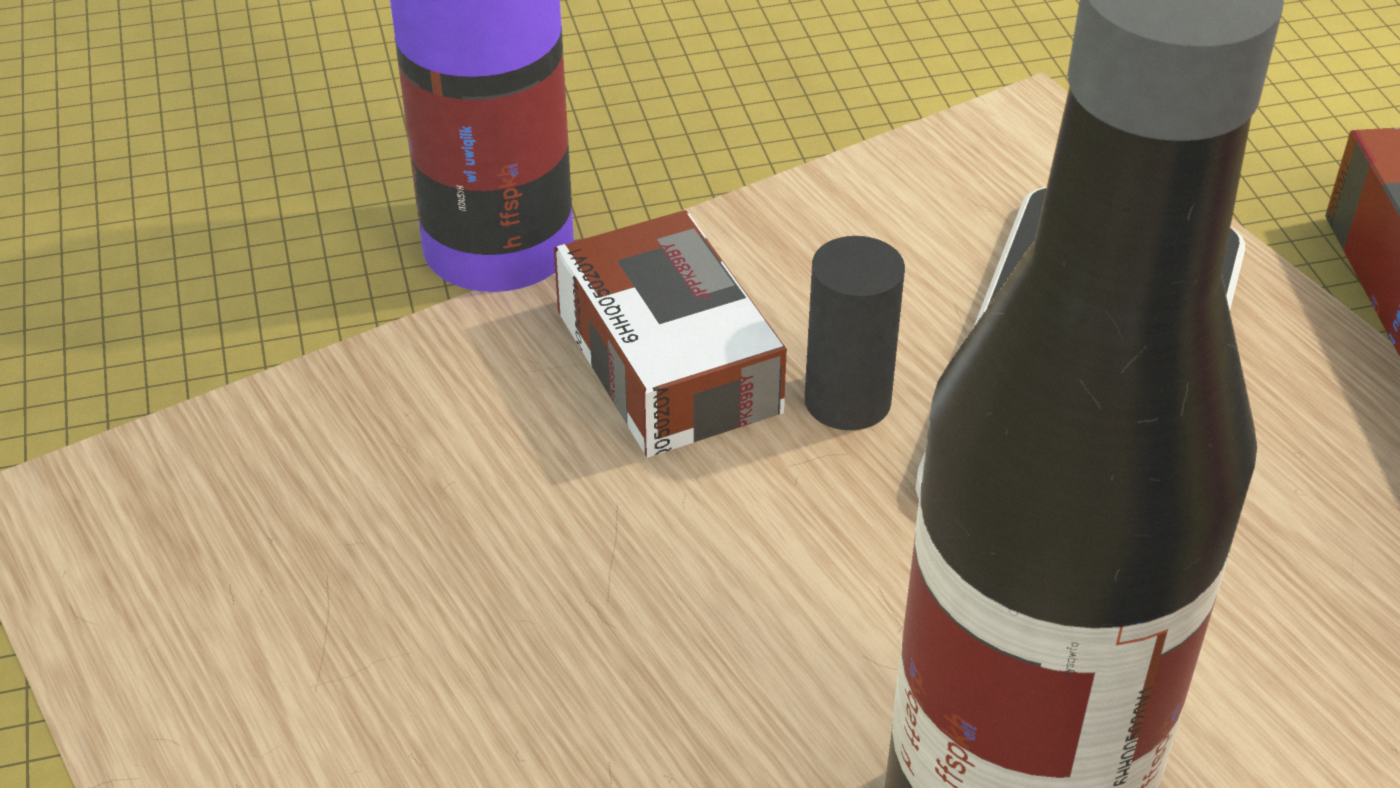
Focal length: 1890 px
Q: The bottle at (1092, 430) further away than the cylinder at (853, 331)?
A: no
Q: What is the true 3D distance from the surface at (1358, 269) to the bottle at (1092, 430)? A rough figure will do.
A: 31 cm
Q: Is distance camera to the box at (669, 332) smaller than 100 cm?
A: yes
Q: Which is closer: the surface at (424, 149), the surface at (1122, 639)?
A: the surface at (1122, 639)
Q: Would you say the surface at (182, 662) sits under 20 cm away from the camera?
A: no
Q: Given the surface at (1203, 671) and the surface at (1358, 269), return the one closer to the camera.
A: the surface at (1203, 671)
